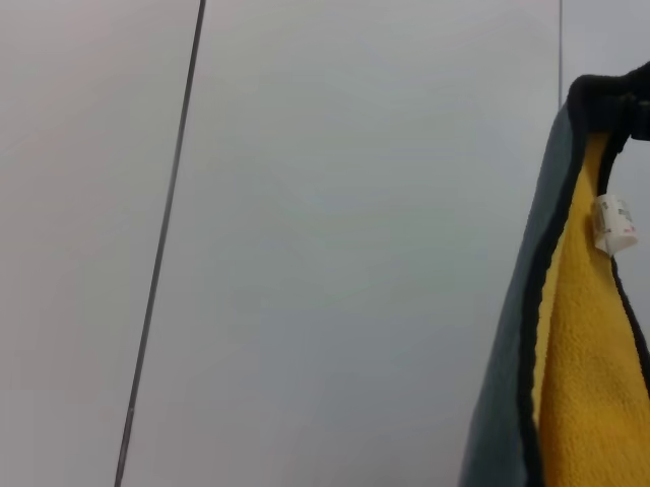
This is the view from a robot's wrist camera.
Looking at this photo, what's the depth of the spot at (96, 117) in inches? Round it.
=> About 20 inches.
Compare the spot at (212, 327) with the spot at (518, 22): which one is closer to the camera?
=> The spot at (212, 327).
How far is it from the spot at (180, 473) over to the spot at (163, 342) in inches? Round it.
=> About 4 inches.
